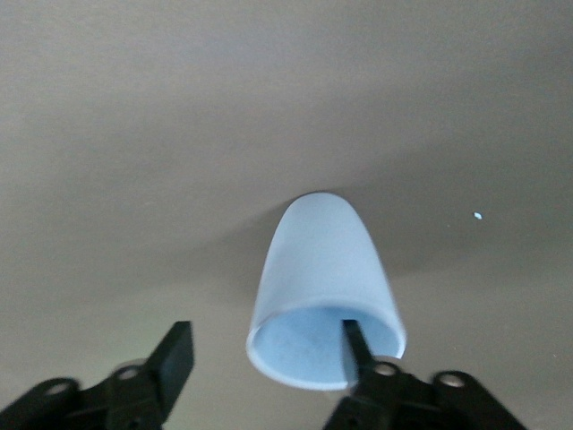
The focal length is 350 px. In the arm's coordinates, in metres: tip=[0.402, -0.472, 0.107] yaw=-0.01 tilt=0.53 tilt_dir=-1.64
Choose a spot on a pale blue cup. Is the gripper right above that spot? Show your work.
Pale blue cup: pixel (322, 278)
Where the gripper would land: (276, 245)
Gap right in the picture ≈ 0.027 m
Gap up in the picture ≈ 0.022 m, after correcting for the viewing angle (in raw pixels, the point is below the landing spot)
Picture right, in the arm's axes = (cos(yaw), sin(yaw)) = (cos(-0.01), sin(-0.01)) = (1.000, -0.010)
Picture up, in the arm's axes = (-sin(yaw), cos(yaw)) = (0.010, 1.000)
Move = gap right · picture right + gap up · picture up = 0.027 · (1.000, -0.010) + 0.022 · (0.010, 1.000) = (0.027, 0.022) m
Target = tip + move = (0.402, -0.472) + (0.027, 0.022) = (0.429, -0.450) m
Length of the move = √(0.027² + 0.022²) = 0.035 m
Lined up (within 0.02 m)? 0.035 ≥ 0.02, so no
